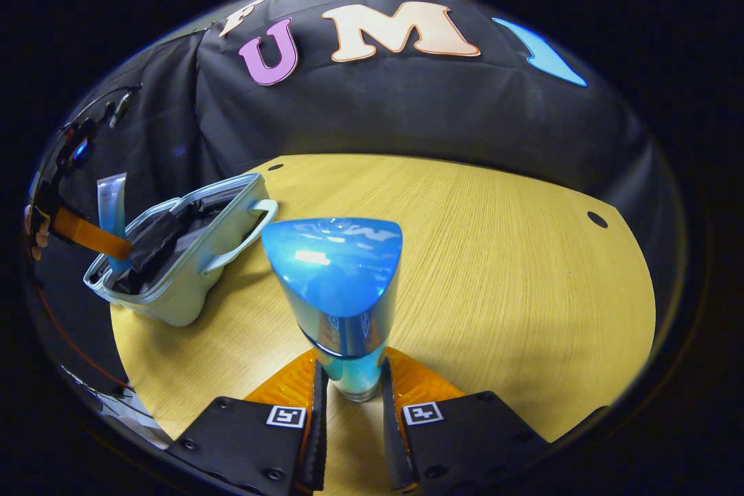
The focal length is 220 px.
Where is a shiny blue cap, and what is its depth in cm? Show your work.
Position in the image: (335, 255)
Edge pixels: (282, 287), (395, 287)
Size in the image = 395 − 282 = 113 px
Physical size ≈ 3.2 cm
Distance = focal length × physical size / size in the image = 220 × 3.2 / 113 = 6.2 cm
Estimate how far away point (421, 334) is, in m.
0.18
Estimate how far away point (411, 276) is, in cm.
23.3
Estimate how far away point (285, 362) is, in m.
0.18
